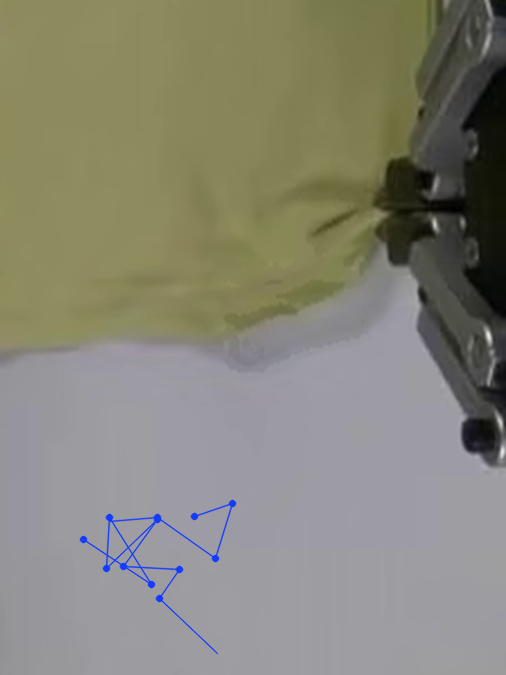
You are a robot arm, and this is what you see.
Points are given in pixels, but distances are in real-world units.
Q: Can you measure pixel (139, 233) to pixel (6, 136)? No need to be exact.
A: ~19 cm
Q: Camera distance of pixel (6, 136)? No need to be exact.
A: ~48 cm
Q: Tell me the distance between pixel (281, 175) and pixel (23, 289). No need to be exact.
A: ~25 cm
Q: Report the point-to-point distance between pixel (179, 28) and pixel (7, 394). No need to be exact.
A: ~29 cm
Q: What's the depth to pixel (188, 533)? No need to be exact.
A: ~35 cm
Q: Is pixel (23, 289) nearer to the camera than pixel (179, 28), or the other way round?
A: Pixel (179, 28)
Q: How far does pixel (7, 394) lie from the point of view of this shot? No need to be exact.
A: ~51 cm
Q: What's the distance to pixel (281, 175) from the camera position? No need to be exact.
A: ~28 cm
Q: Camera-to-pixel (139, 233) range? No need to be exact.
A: ~36 cm
